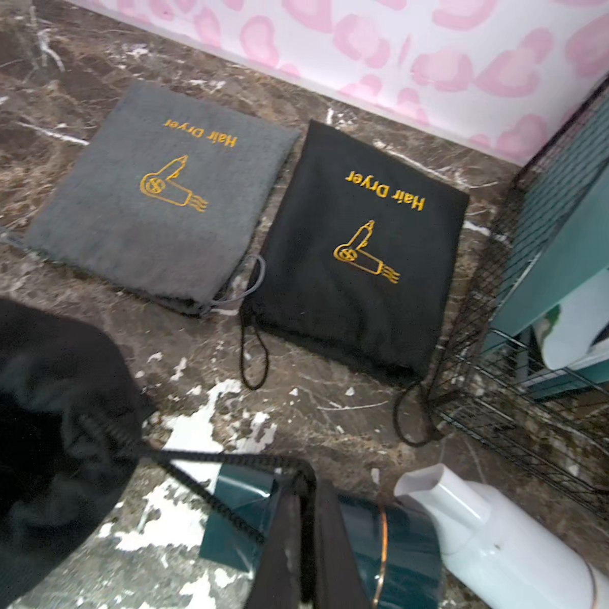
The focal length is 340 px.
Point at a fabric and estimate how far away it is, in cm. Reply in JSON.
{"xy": [150, 214], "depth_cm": 35.3}
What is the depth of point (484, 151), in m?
0.46
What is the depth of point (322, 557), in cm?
6.7
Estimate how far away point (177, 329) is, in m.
0.32
